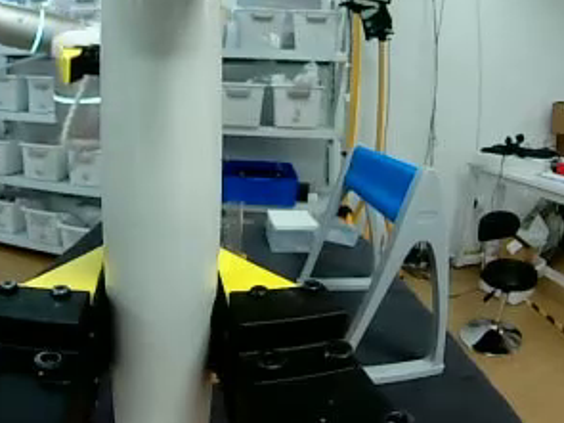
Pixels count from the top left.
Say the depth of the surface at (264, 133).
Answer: I'd estimate 2.13 meters.
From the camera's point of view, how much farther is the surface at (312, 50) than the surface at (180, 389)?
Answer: Just about 2.02 meters.
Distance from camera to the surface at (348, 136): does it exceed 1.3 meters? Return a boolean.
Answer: true
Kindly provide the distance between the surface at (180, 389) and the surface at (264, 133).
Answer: Estimated: 2.09 meters.
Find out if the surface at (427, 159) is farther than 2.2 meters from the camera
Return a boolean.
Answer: true
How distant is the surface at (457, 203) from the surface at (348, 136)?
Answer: About 1.42 meters apart.
